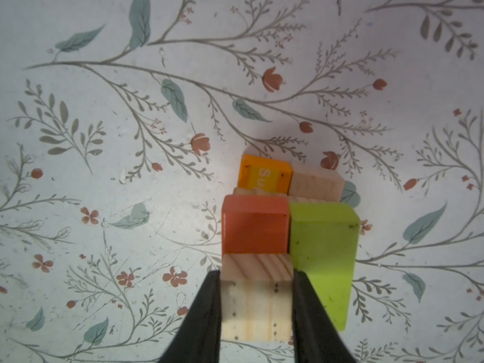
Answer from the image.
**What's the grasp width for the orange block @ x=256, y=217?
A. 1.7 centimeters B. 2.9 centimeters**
B. 2.9 centimeters

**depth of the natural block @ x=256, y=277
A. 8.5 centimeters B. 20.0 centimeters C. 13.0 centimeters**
A. 8.5 centimeters

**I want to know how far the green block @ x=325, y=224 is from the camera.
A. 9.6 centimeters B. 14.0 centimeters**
A. 9.6 centimeters

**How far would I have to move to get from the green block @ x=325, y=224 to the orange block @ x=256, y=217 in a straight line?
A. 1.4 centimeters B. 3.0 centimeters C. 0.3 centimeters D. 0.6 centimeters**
B. 3.0 centimeters

